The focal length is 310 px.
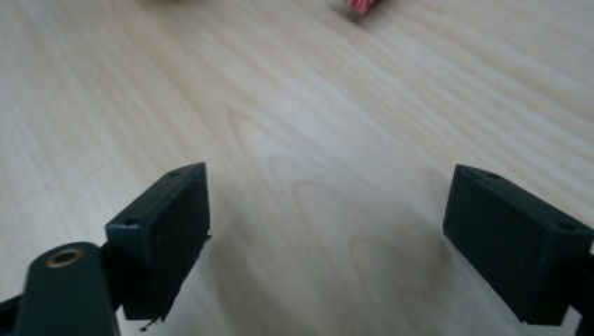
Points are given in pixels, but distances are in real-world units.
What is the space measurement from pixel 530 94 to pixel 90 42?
0.735 ft

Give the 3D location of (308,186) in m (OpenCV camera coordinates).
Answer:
(0.005, 0.007, 0.118)

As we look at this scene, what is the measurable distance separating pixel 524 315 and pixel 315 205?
6.7cm

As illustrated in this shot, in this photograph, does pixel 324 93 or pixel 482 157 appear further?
pixel 324 93

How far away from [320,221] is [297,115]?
5.0 centimetres

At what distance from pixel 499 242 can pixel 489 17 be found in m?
0.147

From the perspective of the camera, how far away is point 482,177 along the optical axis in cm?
8.0

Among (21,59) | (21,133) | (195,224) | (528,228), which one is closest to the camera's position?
(528,228)

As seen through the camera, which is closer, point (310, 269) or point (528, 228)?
point (528, 228)

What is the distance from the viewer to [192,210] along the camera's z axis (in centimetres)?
8.3

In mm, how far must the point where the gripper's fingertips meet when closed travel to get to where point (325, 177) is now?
9

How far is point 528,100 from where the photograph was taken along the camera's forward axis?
0.134 metres

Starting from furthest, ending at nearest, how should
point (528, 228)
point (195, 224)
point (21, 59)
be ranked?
point (21, 59)
point (195, 224)
point (528, 228)

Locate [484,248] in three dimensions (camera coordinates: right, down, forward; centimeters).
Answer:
(4.7, 2.0, 7.6)

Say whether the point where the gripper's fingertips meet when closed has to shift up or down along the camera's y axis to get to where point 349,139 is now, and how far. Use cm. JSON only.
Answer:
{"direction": "up", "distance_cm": 1.8}

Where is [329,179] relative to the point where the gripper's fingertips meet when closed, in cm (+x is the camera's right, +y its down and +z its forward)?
(0.4, -0.2, 0.7)

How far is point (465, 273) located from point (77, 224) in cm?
14.0

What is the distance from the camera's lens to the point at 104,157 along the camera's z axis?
0.129 metres

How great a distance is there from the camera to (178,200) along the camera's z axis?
76mm

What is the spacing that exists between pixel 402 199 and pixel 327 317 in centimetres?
4.9

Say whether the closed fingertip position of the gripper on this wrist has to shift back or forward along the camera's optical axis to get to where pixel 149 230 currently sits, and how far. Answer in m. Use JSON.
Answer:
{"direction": "back", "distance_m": 0.049}

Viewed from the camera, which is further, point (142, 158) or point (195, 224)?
point (142, 158)

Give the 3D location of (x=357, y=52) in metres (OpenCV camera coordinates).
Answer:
(0.031, -0.058, 0.153)

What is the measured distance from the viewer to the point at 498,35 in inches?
6.16

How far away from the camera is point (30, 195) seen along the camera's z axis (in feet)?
0.397

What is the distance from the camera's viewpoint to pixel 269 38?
0.161 meters

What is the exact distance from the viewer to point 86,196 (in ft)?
0.393
